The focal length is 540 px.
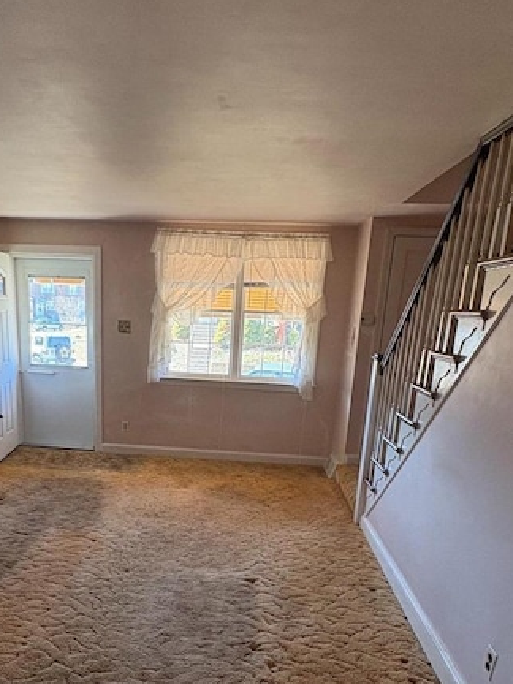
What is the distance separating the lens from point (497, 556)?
1975 millimetres

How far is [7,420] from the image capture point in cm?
497

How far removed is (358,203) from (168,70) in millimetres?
2547

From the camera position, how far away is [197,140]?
9.26ft

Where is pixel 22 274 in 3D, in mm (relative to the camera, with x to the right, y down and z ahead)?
(-2365, -630, 5390)

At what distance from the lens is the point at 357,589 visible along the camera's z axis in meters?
2.95

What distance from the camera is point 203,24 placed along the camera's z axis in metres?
1.74

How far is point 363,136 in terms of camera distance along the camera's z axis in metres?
2.82

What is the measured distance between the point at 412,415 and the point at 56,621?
226 cm

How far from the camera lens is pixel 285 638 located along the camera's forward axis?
239 cm

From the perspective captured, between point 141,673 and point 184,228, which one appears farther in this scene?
point 184,228

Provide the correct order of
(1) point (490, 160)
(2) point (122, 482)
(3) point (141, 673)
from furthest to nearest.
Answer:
(2) point (122, 482) → (1) point (490, 160) → (3) point (141, 673)

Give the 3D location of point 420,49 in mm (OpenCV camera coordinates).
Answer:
(460, -824, 1934)

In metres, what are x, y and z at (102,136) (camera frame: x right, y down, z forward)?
(-0.76, -0.93, 2.76)

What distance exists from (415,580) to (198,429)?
10.1ft

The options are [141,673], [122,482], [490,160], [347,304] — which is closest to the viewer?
[141,673]

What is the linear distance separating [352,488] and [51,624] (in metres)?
2.88

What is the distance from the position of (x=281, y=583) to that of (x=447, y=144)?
93.9 inches

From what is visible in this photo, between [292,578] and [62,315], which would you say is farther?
[62,315]

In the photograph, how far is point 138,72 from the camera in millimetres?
2037

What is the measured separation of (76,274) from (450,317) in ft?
12.4

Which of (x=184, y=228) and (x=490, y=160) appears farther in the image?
(x=184, y=228)

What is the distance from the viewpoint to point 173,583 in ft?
9.20
